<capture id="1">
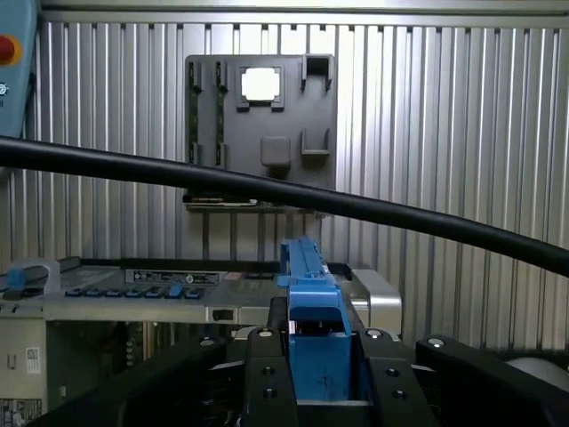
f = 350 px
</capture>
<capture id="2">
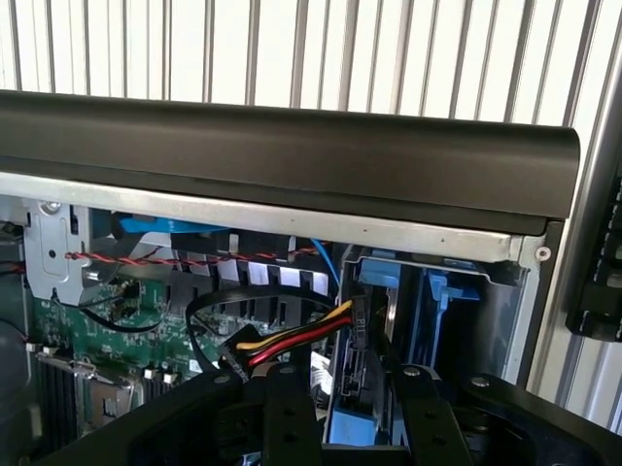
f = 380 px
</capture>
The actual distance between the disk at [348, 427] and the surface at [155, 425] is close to 5 inches.
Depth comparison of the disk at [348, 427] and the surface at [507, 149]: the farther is the disk at [348, 427].
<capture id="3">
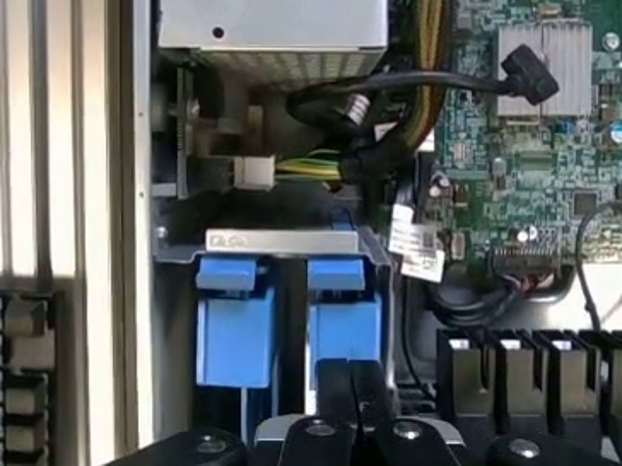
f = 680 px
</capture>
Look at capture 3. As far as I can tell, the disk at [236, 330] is 8 inches from the camera.
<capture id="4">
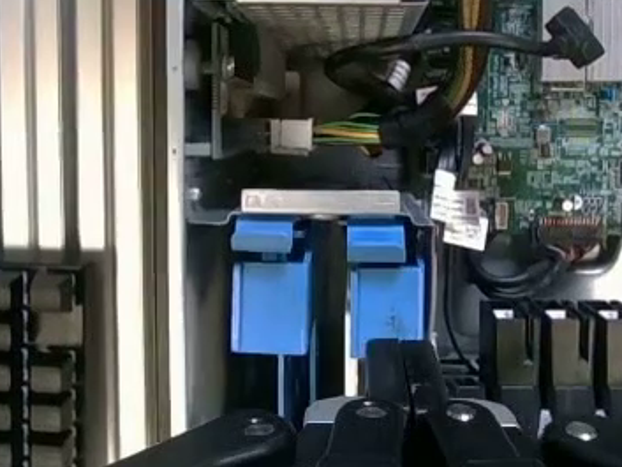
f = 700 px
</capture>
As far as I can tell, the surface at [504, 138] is 13 inches from the camera.
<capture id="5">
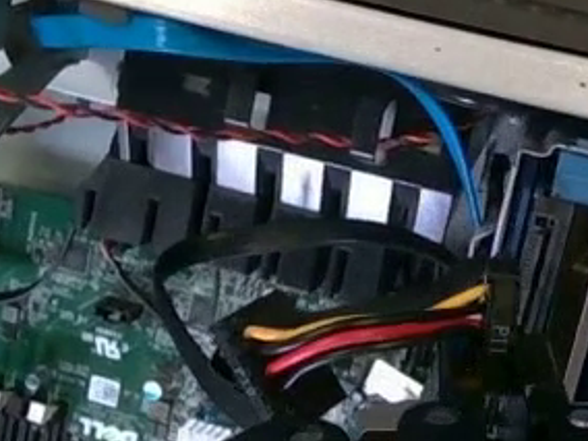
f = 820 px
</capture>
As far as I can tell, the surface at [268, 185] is 10 inches from the camera.
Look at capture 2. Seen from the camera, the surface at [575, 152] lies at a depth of 5 inches.
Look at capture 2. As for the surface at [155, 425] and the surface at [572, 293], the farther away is the surface at [572, 293].
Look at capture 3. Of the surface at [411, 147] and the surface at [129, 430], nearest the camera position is the surface at [411, 147].
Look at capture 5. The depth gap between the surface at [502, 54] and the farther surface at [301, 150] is 3 inches.
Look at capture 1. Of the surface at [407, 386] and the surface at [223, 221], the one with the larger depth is the surface at [223, 221].
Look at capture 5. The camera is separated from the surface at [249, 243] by 10 inches.
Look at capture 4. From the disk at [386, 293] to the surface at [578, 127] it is 7 inches.
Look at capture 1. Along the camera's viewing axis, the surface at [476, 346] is 20 inches out.
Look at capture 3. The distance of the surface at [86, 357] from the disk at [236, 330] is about 8 inches.
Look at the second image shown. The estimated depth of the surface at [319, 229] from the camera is 6 inches.
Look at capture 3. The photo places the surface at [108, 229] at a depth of 14 inches.
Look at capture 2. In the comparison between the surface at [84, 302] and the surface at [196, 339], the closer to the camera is the surface at [84, 302].
